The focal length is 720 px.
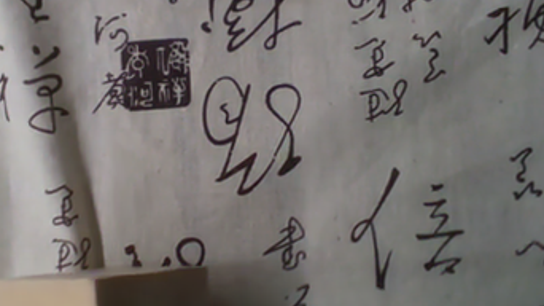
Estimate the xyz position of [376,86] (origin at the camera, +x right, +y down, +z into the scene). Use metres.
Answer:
(0.045, -0.029, 0.317)

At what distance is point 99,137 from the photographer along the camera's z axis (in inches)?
12.54

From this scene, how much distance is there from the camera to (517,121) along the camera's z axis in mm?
317

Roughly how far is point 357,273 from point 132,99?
0.125m

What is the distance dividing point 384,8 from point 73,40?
0.457 feet

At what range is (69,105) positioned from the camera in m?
0.319

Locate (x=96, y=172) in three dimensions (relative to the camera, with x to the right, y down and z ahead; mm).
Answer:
(-79, 9, 317)

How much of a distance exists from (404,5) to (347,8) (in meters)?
0.024

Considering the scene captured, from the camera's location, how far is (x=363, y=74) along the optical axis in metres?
0.318

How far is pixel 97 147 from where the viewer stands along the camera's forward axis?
1.044ft

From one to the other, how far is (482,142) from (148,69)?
149mm

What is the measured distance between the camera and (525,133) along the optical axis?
31.7 centimetres

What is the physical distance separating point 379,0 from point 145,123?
0.116 m

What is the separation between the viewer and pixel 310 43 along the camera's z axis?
1.052 feet

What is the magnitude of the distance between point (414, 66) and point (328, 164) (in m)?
0.056

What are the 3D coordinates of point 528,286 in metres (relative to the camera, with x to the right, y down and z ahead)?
(0.107, 0.056, 0.312)

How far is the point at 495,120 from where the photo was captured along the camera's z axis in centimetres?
31.7

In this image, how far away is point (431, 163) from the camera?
0.316m
